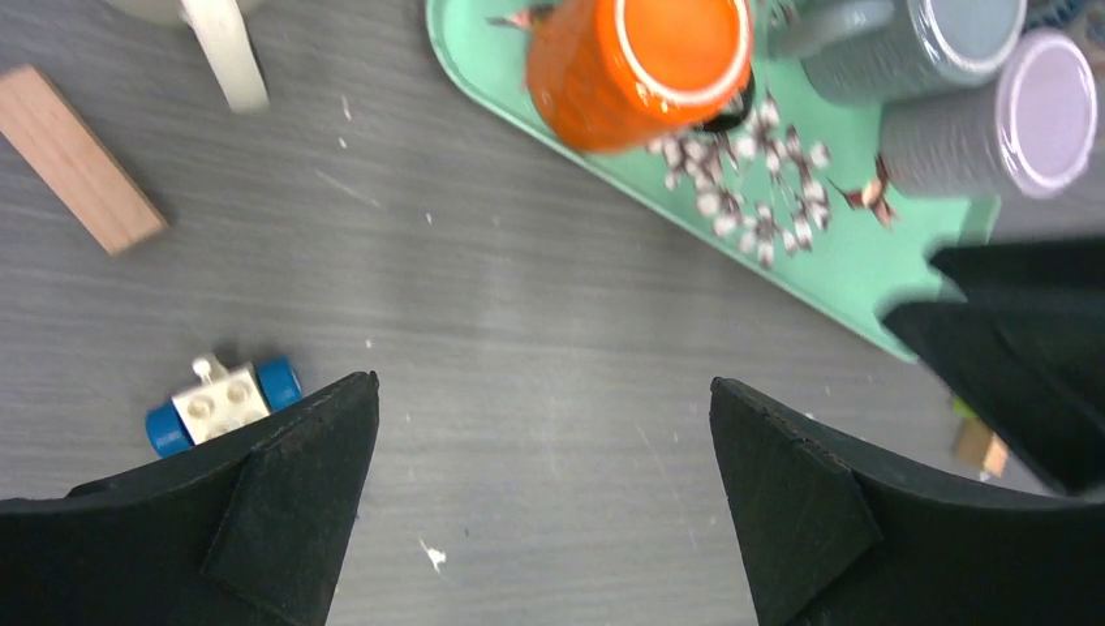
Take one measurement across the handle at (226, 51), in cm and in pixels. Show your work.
True size ≈ 1.5 cm
Edge pixels: (208, 60), (249, 42)
Size in the image = √((249 - 208)² + (60 - 42)²) = 45 px
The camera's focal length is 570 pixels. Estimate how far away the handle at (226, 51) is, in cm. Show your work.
Depth = focal length · true size / size in the image = 570 · 1.5 / 45 = 19.0 cm
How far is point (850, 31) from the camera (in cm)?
30.7
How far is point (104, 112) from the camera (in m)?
0.243
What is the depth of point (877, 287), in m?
0.426
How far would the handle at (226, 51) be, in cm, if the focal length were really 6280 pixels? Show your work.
Depth = focal length · true size / size in the image = 6280 · 1.5 / 45 = 209.3 cm
